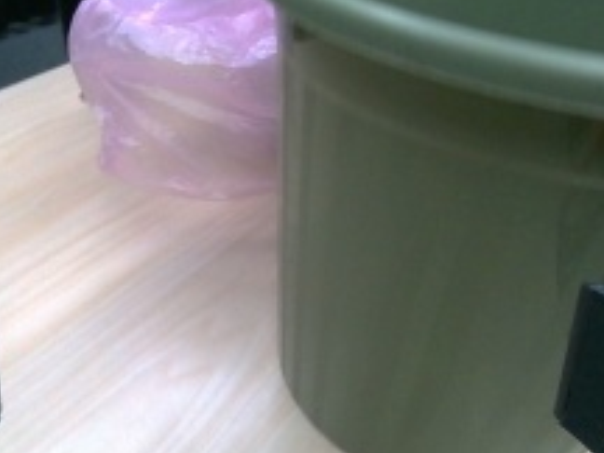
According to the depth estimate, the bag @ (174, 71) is 0.349 m from the camera.
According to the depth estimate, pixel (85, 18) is 0.367 m from the camera.
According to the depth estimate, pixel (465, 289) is 0.192 m from the camera.
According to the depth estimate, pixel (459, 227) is 0.181 m from the camera.
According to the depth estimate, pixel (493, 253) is 0.181 m from the camera.
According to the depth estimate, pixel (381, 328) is 0.219 m from the camera.
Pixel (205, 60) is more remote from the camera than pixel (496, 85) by 0.201 m.
